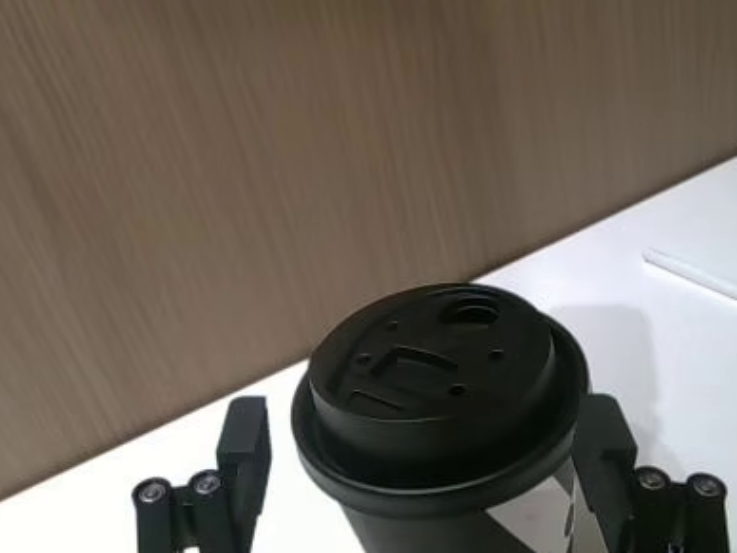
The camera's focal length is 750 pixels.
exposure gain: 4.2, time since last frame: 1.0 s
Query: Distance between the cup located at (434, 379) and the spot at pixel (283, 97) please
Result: About 19.8cm
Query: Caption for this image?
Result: A robot gripper is positioned around a lidded cup on a white surface.
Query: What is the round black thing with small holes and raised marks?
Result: It is a plastic lid for a disposable drink.
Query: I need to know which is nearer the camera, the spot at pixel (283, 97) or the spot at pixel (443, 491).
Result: The spot at pixel (443, 491)
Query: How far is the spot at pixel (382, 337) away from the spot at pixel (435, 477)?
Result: About 5.4cm
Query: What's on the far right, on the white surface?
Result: It is a thin white stick-like object, possibly a straw.
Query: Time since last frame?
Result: 1.0 s
